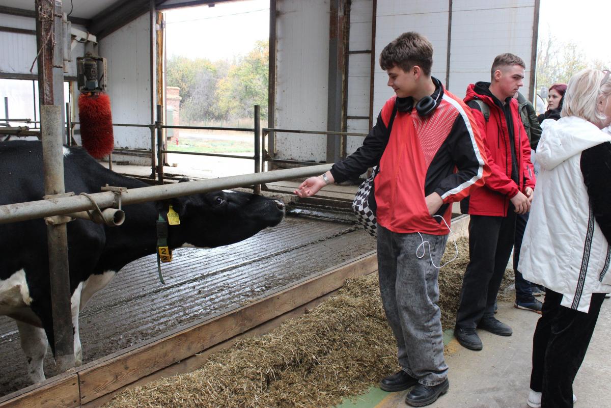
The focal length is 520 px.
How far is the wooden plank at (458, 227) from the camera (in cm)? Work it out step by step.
Edges: (456, 216), (456, 240)
True size ≈ 23.4 cm
Apparent size = 240 - 216 = 24 px
Distance = focal length * true size / apparent size = 520 * 23.4 / 24 = 507.0 cm
